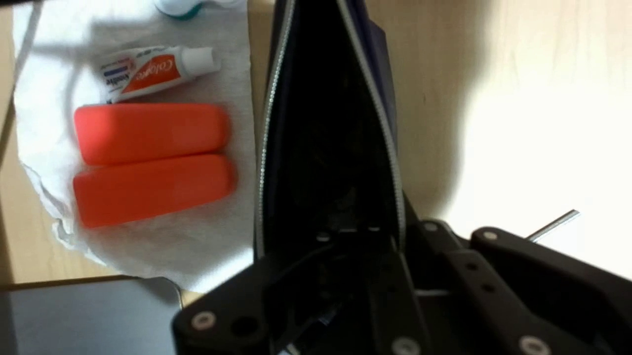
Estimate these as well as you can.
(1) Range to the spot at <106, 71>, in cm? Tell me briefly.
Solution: The estimated depth of the spot at <106, 71> from the camera is 26.7 centimetres.
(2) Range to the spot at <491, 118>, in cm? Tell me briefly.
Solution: The estimated depth of the spot at <491, 118> from the camera is 24.7 centimetres.
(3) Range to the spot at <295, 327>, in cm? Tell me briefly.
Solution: The estimated depth of the spot at <295, 327> from the camera is 11.0 centimetres.
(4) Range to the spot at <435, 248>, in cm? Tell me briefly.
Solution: The estimated depth of the spot at <435, 248> from the camera is 11.4 centimetres.
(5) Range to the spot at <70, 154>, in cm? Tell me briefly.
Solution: The estimated depth of the spot at <70, 154> from the camera is 26.9 centimetres.
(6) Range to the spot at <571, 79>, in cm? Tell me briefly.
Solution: The estimated depth of the spot at <571, 79> from the camera is 23.8 centimetres.
